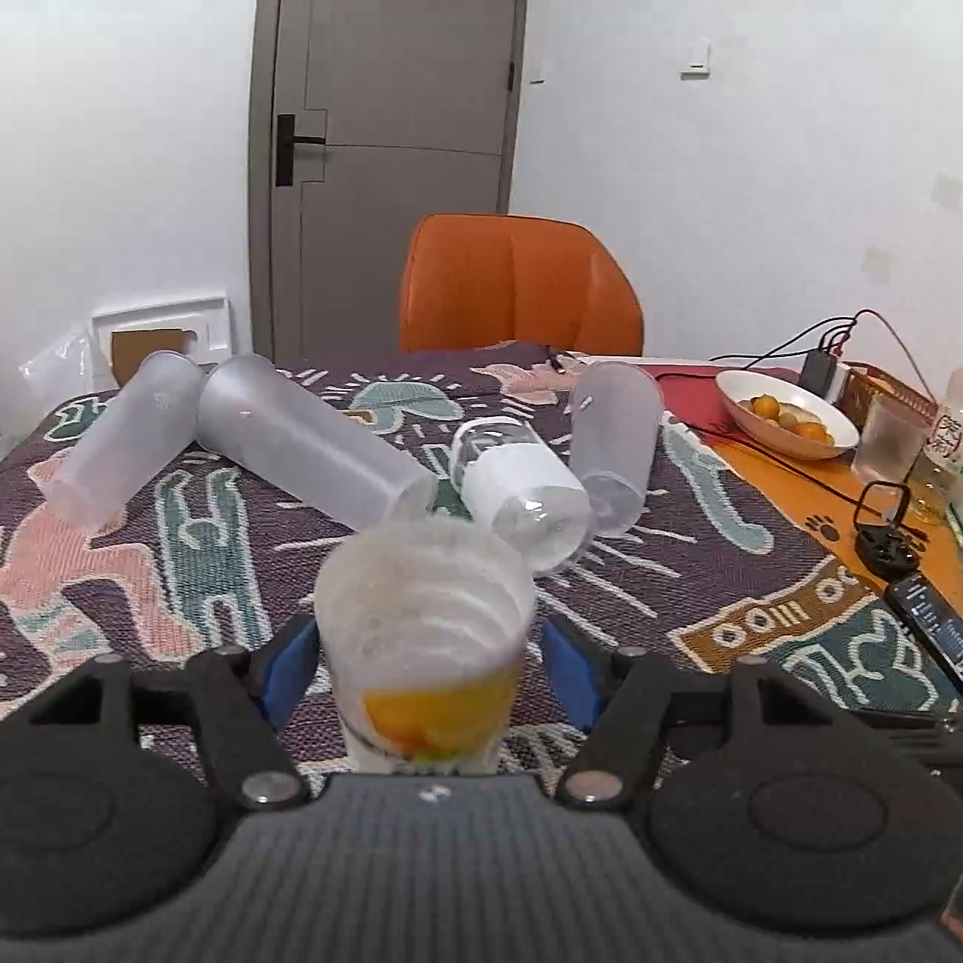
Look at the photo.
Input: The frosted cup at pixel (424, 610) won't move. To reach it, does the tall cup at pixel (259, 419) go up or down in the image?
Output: down
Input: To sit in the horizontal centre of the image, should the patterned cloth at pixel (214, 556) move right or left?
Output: right
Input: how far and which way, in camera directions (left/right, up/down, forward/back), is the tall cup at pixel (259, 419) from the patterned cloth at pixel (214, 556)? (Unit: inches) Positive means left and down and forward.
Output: -0.7, -3.5, +1.6
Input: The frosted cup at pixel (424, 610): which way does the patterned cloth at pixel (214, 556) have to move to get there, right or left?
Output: right
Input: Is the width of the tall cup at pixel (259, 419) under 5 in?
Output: Yes
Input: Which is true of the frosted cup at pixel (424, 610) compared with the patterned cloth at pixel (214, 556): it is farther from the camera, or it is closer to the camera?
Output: closer
